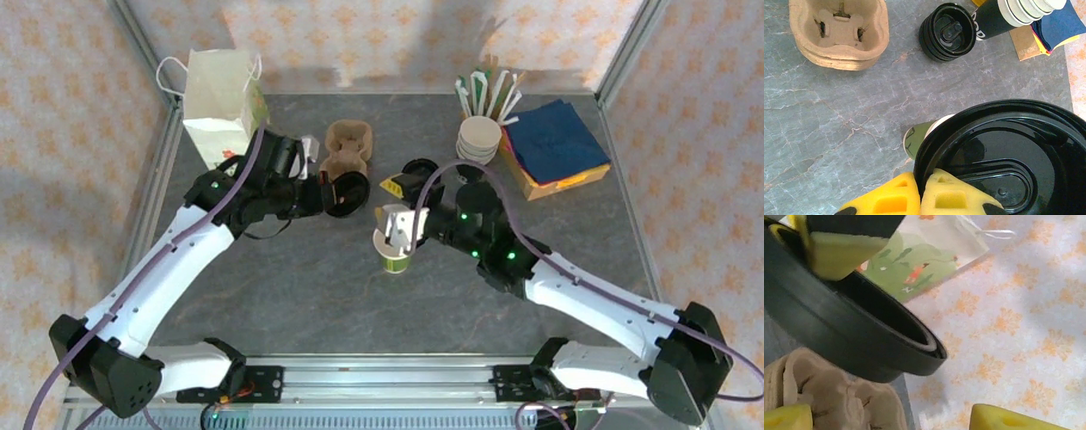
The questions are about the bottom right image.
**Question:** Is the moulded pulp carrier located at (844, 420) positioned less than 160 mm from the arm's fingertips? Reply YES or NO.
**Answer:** NO

